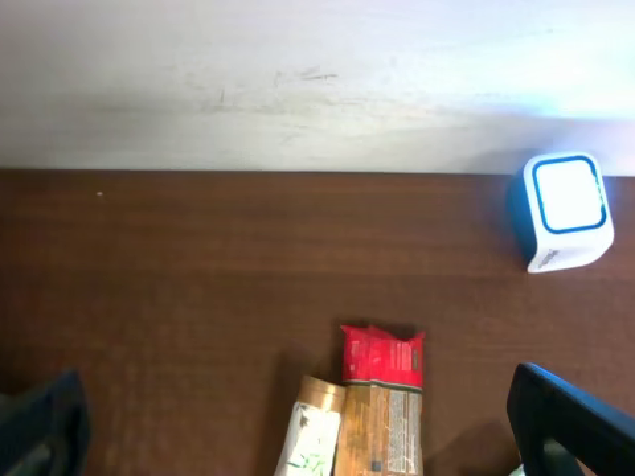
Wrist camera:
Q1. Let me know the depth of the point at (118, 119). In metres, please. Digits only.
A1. 0.516

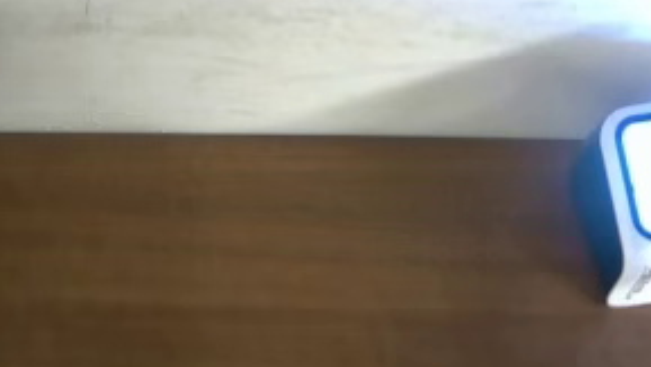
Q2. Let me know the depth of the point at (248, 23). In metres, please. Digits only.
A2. 0.502

